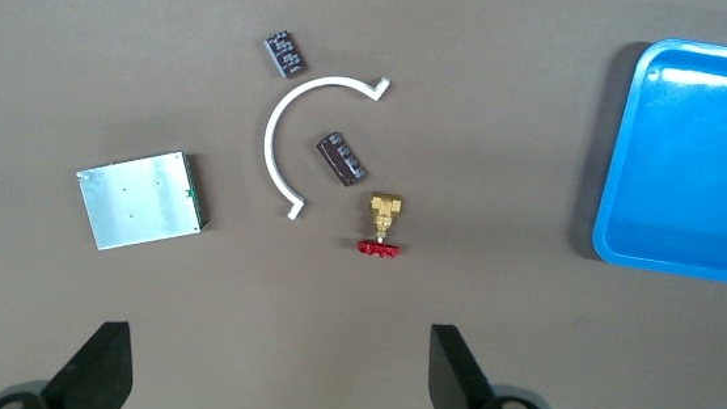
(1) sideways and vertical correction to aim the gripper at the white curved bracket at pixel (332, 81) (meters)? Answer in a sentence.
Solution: Move 0.032 m to the right and 0.115 m up to align with the white curved bracket at pixel (332, 81).
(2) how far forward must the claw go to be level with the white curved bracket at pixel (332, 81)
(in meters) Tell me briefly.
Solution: About 0.429 m along the axis.
